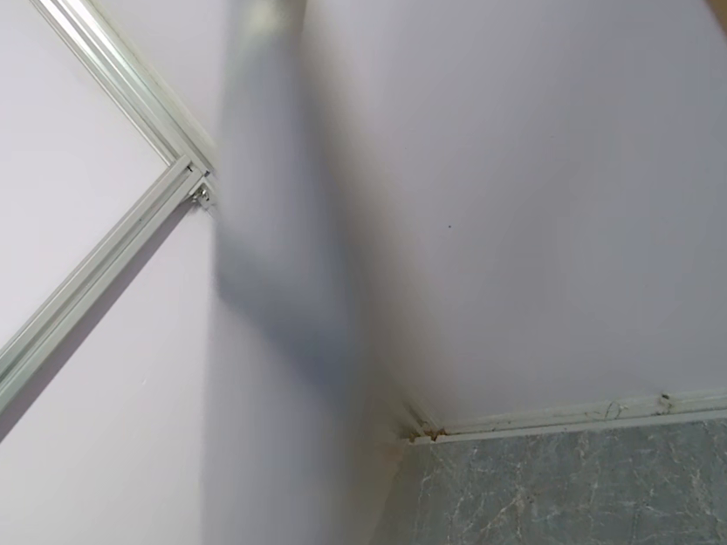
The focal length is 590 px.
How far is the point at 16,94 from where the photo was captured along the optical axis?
502 mm

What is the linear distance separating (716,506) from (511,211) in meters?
0.23

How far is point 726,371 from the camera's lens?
0.56m

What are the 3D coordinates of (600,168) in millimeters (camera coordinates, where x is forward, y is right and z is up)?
(498, 160, 70)

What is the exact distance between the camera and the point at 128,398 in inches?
20.43

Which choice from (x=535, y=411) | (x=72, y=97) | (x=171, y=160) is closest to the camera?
(x=72, y=97)

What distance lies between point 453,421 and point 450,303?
15.8 centimetres

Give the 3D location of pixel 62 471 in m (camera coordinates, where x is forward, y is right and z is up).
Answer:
(0.455, -0.255, -0.162)

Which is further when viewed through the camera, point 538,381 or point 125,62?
point 538,381

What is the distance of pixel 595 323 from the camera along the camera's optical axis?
57.9 centimetres

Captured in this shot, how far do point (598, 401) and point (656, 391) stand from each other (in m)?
0.05

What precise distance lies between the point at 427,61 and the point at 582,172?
137 millimetres

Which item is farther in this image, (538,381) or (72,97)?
(538,381)

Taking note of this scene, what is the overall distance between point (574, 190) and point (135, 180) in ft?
1.27

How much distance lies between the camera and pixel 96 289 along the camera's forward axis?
49.1 centimetres

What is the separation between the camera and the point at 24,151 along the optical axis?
1.617 ft

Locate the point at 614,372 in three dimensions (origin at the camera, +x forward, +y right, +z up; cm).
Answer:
(60.0, 20.5, -8.3)

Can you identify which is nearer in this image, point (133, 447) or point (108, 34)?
point (133, 447)

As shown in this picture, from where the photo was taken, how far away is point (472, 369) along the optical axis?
2.169 ft

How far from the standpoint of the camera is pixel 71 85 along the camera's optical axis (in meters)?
0.55

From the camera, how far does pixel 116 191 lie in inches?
21.85

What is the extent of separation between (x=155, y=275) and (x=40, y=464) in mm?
209

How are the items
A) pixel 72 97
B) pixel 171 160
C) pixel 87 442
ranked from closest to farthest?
pixel 87 442, pixel 72 97, pixel 171 160
